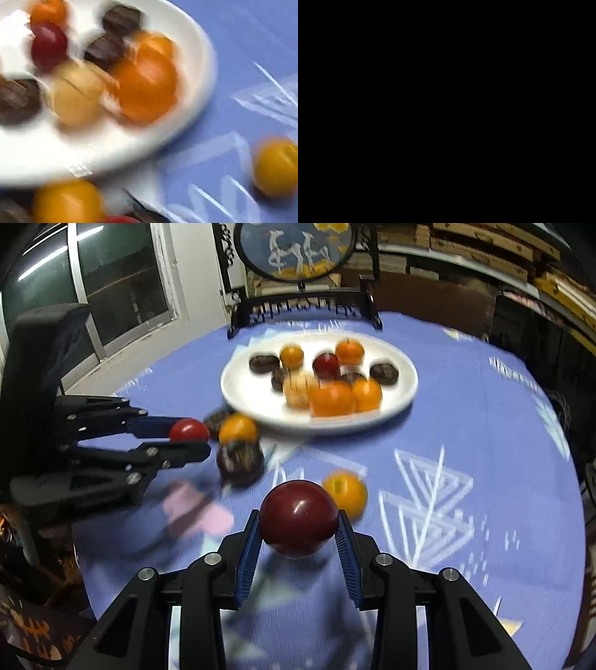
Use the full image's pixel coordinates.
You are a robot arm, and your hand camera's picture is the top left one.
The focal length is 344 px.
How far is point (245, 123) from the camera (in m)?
0.231
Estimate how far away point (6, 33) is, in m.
0.316
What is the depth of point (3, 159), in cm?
21.4
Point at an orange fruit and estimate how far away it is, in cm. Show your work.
Location: (66, 209)
Endpoints: (34, 219), (102, 199)
Apparent size = sqrt((102 - 34)^2 + (219 - 199)^2) = 71 px
Real size: about 3.6 cm
Distance from the camera = focal length * real size / apparent size = 344 * 3.6 / 71 = 17.4 cm
